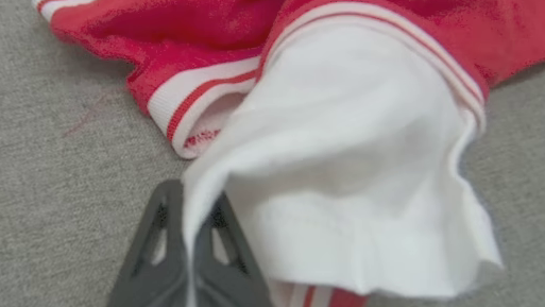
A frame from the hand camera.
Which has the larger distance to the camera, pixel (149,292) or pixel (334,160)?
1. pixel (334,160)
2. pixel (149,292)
1. pixel (334,160)
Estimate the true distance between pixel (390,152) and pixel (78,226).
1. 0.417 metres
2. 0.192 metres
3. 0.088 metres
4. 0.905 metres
3. 0.088 metres
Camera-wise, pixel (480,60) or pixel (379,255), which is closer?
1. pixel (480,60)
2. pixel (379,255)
2. pixel (379,255)
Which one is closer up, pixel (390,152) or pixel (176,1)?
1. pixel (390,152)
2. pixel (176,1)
1. pixel (390,152)
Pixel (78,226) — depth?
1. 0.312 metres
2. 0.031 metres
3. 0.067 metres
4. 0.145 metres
4. 0.145 metres
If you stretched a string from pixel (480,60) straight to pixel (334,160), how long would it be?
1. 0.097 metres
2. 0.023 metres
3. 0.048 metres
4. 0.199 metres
1. 0.097 metres
